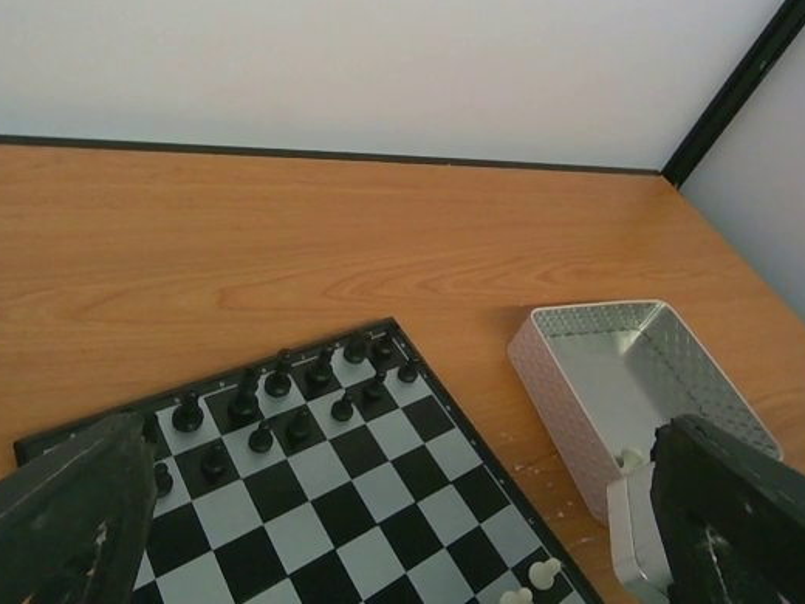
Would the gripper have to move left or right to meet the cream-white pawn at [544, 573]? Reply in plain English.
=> For alignment with the cream-white pawn at [544, 573], the direction of travel is right.
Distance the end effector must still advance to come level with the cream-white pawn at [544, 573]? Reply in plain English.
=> To be level with the cream-white pawn at [544, 573], the gripper must still advance 181 mm.
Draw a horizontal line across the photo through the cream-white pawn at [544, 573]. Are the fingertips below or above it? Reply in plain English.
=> The fingertips appear above the cream-white pawn at [544, 573] in the photo.
